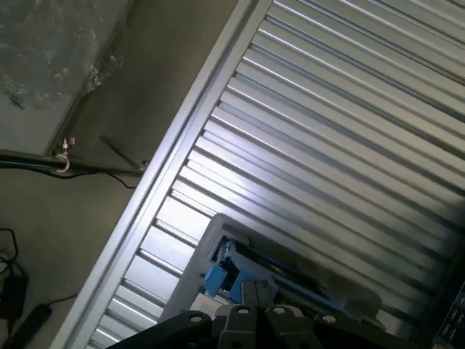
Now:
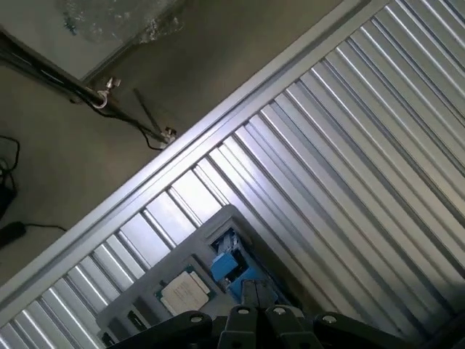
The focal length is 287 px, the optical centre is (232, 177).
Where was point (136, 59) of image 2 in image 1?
[91, 109]
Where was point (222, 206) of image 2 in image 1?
[211, 218]
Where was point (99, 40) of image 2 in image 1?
[49, 104]
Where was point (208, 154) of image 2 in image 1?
[179, 175]
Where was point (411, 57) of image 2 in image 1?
[332, 10]
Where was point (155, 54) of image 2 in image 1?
[107, 96]
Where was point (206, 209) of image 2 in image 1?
[197, 226]
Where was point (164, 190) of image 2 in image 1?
[151, 225]
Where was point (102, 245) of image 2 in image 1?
[113, 299]
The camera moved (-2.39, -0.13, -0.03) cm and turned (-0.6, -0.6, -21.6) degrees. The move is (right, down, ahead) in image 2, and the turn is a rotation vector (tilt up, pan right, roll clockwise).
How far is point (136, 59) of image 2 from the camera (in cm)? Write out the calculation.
Same point in image 1: (91, 109)
Lens distortion: small
Corrected for the turn = (91, 109) rotated by (0.6, 0.6, 21.6) degrees = (130, 60)
Parallax in x = 130 - 136 = -6 px, too small to triangulate
Depth ≈ 120.6 cm
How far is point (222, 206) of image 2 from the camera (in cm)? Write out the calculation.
Same point in image 1: (211, 218)
Lens distortion: small
Corrected for the turn = (211, 218) rotated by (0.6, 0.6, 21.6) degrees = (201, 205)
Parallax in x = 201 - 222 = -21 px
Pixels from centre = 201 - 232 = -31 px
Depth = (focal length × move right - pixels from centre × move ahead) / parallax = (287 × (-2.39) - (-31) × (-0.03)) / (-21) = (-685.93 - 0.93) / (-21) = -686.86 / (-21) = 32.7 cm
